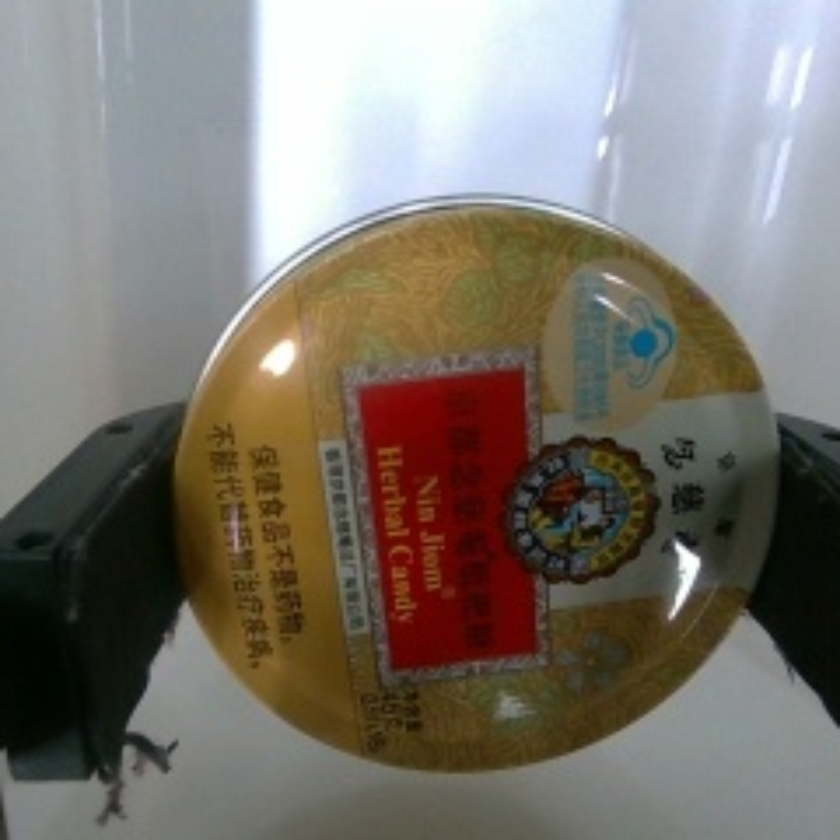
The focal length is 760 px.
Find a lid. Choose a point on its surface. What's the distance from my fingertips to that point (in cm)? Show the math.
Where the fingertips would meet: at (447, 463), depth ≈ 11.2 cm
Lid: at (477, 446), depth ≈ 8.0 cm
Forward = object depth - fingertip depth = 8.0 - 11.2 = -3.2 cm
Right of the fingertips ≈ 0.1 cm
Down from the fingertips ≈ -0.4 cm
Distance = √(forward² + right² + down²) = √((-3.2)² + 0.1² + (-0.4)²) = 3.2 cm
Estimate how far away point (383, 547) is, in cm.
8.3
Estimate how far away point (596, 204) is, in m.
0.175
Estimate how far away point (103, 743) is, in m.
0.071
